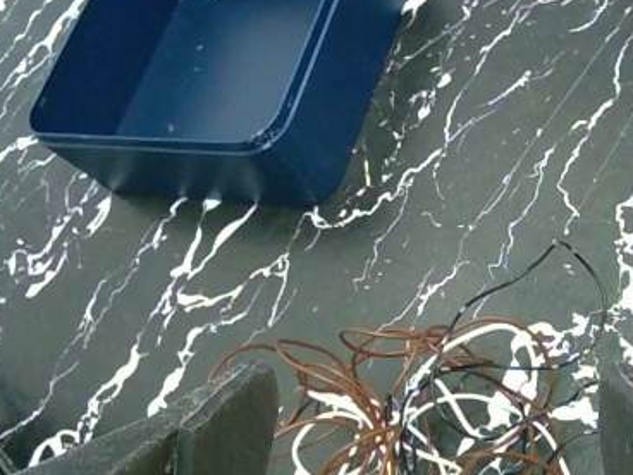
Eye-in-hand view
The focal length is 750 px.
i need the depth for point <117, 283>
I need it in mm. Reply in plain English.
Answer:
The camera's distance to point <117, 283> comes out to 465mm.
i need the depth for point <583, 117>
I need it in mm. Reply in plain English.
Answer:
The camera's distance to point <583, 117> comes out to 353mm.
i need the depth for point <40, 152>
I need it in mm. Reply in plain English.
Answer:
The camera's distance to point <40, 152> comes out to 565mm.
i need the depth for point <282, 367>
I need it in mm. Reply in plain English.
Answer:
The camera's distance to point <282, 367> comes out to 377mm.
